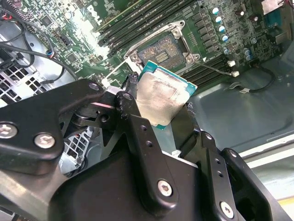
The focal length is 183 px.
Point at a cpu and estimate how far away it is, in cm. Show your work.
Pixel: (161, 99)
Edges: (137, 84), (180, 108)
Apparent span = √((180 - 137)² + (108 - 84)²) = 49 px
Physical span ≈ 4.0 cm
Depth = focal length × physical span / apparent span = 183 × 4.0 / 49 = 14.9 cm
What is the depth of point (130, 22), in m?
0.252
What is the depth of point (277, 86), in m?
0.239
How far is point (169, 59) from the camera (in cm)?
28.2
